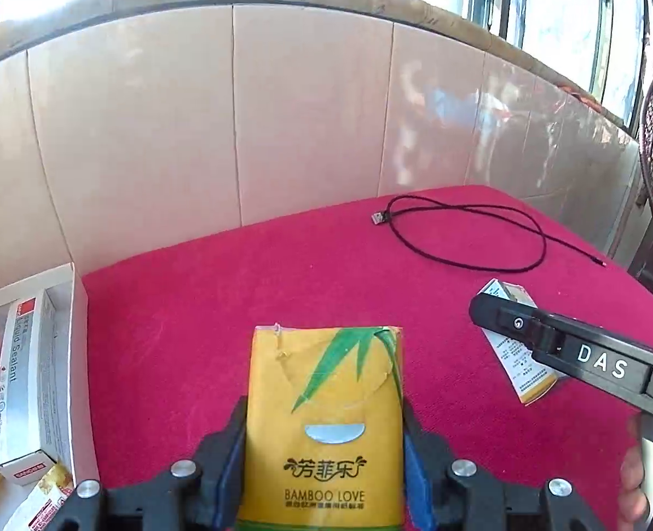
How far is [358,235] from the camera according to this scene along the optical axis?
371 millimetres

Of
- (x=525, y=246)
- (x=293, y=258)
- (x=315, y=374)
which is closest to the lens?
(x=315, y=374)

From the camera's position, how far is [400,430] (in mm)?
91

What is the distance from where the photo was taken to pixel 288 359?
0.346ft

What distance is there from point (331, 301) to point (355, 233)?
0.394 ft

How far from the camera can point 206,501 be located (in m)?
0.062

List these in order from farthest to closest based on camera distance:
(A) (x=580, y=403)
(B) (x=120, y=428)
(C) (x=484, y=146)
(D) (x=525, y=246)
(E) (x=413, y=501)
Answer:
1. (C) (x=484, y=146)
2. (D) (x=525, y=246)
3. (A) (x=580, y=403)
4. (B) (x=120, y=428)
5. (E) (x=413, y=501)

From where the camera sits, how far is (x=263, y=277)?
302 millimetres

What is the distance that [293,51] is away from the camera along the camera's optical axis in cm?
30.6

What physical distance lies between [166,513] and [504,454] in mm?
198

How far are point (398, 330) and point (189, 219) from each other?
29.9 cm

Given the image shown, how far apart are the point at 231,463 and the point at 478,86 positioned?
23.01 inches

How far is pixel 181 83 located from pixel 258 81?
0.078m

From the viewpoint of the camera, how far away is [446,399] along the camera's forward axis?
0.667 ft

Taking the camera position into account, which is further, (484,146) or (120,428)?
(484,146)

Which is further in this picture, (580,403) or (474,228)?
(474,228)

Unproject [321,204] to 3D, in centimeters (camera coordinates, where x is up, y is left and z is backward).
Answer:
(7.8, 0.7, -42.5)

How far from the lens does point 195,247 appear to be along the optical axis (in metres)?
0.340

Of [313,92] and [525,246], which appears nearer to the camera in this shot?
[313,92]

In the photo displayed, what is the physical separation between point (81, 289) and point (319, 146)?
0.972 feet

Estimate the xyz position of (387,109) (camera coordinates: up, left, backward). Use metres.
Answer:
(0.205, -0.078, -0.402)

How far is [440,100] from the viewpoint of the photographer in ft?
1.430

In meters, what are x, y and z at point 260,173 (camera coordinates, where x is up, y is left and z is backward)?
(0.104, 0.072, -0.362)
